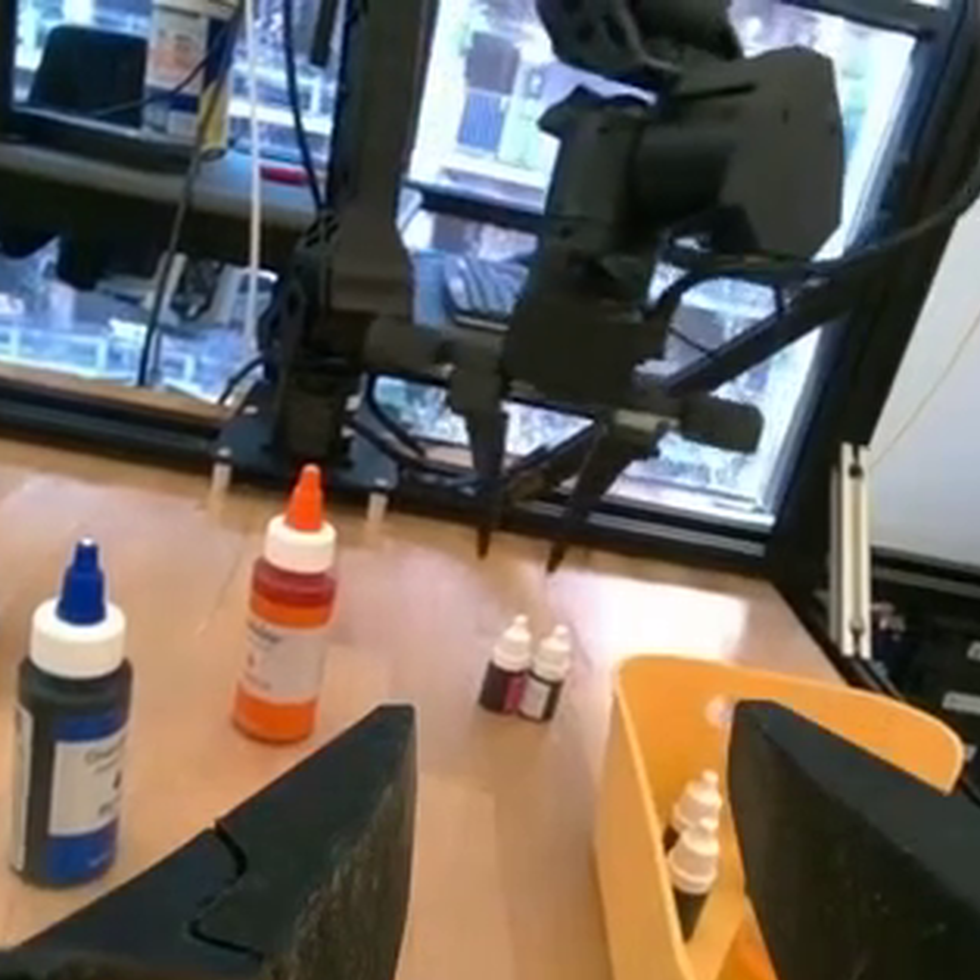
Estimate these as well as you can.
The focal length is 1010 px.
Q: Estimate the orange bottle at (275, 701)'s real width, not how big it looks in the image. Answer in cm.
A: approx. 3.4cm
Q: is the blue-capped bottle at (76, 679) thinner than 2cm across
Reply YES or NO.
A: NO
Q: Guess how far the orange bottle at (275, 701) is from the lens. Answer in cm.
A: approx. 43.0cm
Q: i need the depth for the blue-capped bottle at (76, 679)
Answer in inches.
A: approx. 12.1in
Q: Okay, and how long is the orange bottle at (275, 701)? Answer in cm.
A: approx. 12.0cm
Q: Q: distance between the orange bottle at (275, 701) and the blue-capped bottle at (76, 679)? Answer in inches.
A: approx. 5.1in
